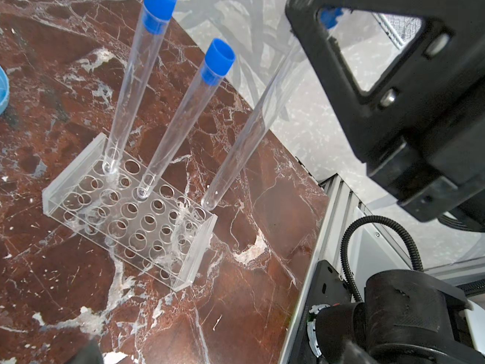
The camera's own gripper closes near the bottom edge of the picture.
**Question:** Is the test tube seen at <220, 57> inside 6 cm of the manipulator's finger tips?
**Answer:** No

